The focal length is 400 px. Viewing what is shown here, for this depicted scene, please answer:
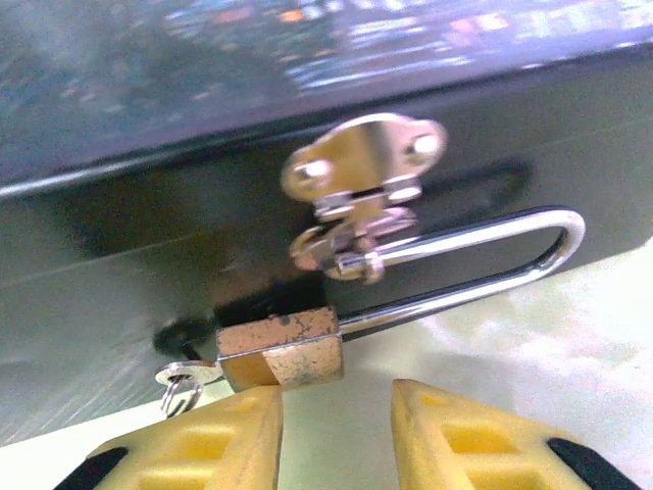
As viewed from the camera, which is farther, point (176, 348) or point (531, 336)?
point (531, 336)

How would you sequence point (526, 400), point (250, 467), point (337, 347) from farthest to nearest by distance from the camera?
point (526, 400)
point (337, 347)
point (250, 467)

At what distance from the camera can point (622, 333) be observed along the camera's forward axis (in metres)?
0.12

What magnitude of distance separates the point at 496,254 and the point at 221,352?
0.07 metres

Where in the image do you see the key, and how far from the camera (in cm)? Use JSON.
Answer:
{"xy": [186, 379], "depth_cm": 10.0}

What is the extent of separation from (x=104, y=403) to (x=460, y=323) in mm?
104

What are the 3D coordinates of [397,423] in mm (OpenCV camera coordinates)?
(15, 38, 86)

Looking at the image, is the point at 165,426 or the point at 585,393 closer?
the point at 165,426

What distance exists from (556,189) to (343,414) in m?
0.08

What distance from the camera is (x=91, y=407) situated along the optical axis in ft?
0.34

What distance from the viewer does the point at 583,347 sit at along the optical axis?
0.12 m

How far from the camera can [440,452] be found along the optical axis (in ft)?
0.20

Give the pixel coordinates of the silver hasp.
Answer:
[359,204]

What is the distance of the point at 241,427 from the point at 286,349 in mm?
17

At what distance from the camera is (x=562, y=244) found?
9.7 cm

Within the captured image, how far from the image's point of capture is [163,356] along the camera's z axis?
9.3cm

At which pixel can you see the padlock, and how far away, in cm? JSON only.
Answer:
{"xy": [281, 350], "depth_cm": 8.2}

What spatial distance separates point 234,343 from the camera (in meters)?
0.08

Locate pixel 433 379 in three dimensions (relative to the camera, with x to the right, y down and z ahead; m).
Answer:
(0.030, 0.039, 0.114)

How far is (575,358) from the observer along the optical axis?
11.7 centimetres
